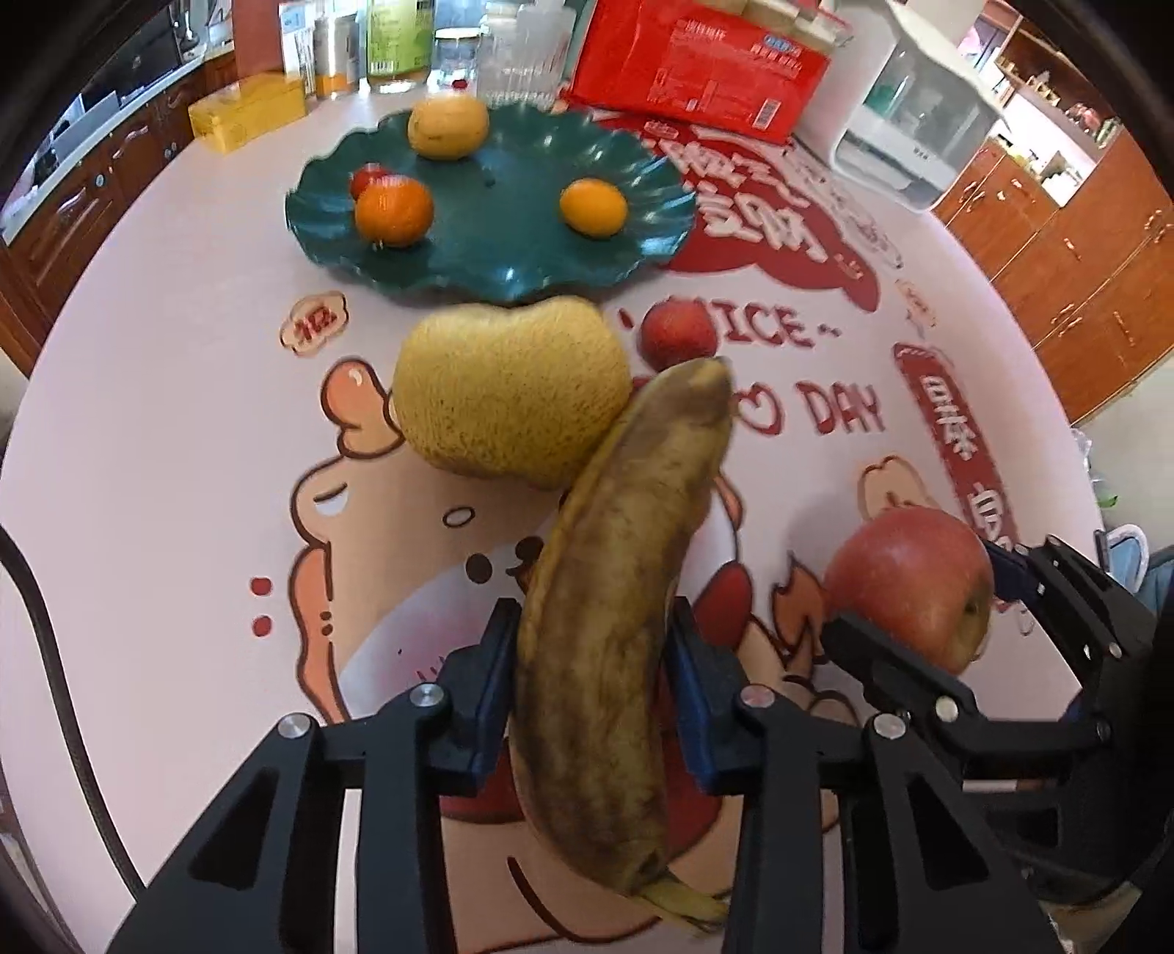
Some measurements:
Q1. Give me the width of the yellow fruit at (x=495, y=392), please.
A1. ~4.7 cm.

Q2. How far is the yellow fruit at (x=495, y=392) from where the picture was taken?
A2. ~11.0 cm.

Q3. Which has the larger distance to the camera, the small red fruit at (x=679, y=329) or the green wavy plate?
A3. The green wavy plate.

